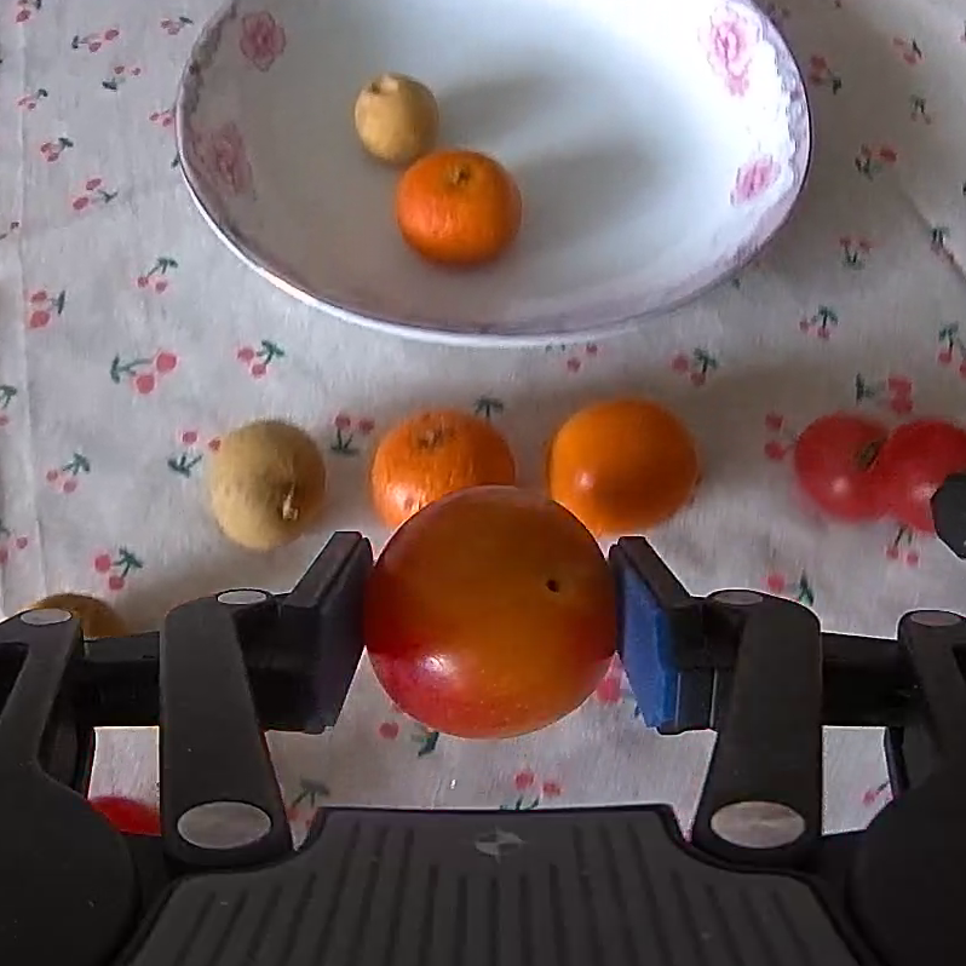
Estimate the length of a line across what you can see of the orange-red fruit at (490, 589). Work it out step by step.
True size ≈ 4.0 cm
Edges: (490, 487), (490, 739)
Apparent size = 739 - 487 = 252 px
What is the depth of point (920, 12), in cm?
32.4
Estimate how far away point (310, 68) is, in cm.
27.9
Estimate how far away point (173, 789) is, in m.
0.065
